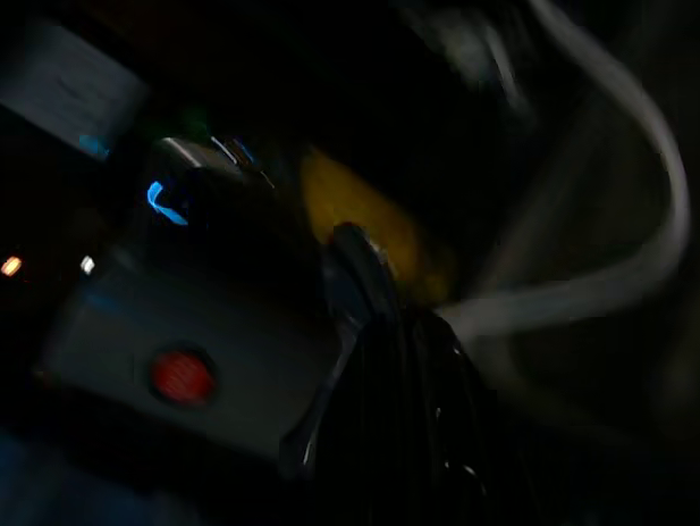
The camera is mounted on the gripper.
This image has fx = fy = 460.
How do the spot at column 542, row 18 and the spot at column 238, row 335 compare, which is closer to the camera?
the spot at column 238, row 335

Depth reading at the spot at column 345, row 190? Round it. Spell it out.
thirty-nine centimetres

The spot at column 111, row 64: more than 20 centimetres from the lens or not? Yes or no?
yes

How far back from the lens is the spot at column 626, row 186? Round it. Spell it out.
thirty-nine centimetres

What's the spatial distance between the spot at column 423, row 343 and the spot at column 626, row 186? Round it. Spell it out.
thirty-eight centimetres

